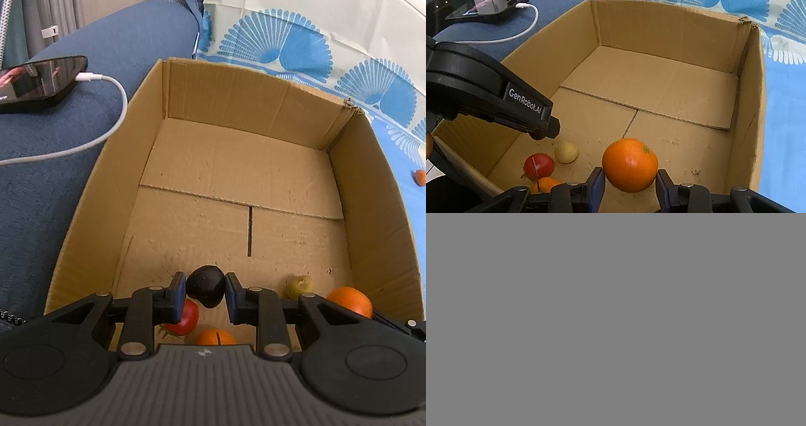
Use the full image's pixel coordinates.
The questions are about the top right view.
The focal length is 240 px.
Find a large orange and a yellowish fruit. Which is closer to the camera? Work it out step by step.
Large orange: at (629, 164), depth ≈ 13.0 cm
Yellowish fruit: at (566, 151), depth ≈ 26.4 cm
Depths: 13.0 < 26.4
Closer: large orange
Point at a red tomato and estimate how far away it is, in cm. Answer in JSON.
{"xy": [539, 165], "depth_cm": 24.5}
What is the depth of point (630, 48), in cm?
42.4
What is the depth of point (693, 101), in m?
0.33
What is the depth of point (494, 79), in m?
0.10
